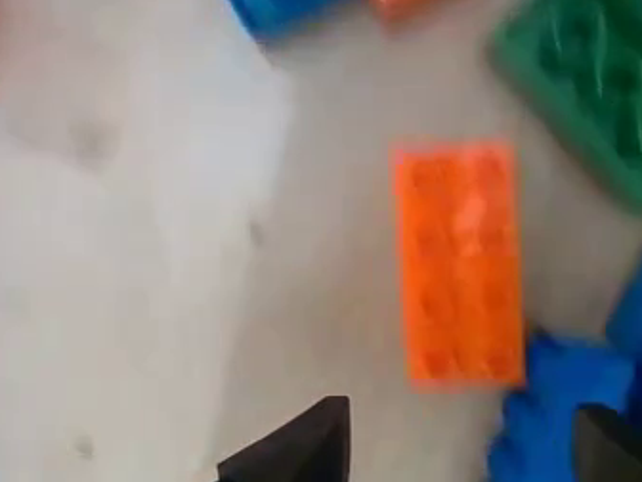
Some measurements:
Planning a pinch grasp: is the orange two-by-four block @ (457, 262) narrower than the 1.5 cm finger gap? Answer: no
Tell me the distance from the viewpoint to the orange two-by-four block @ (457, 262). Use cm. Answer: 16.1 cm
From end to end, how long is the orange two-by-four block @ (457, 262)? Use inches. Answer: 2.5 in
